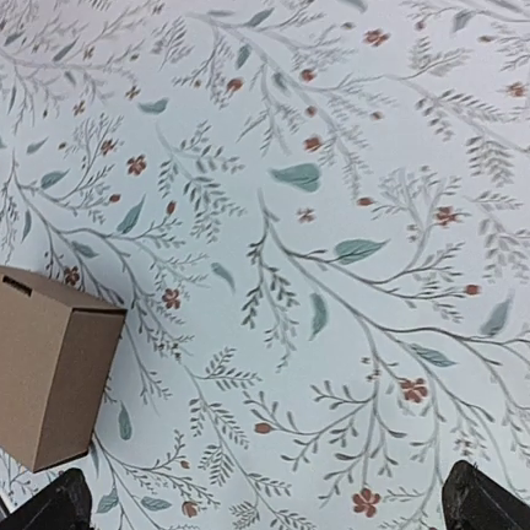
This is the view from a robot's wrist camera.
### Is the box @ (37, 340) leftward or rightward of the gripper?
Left.

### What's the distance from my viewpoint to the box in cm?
22.3 cm.

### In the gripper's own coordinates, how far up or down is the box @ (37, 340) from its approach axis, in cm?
3.9 cm down.

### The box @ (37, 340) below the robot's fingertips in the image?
No.

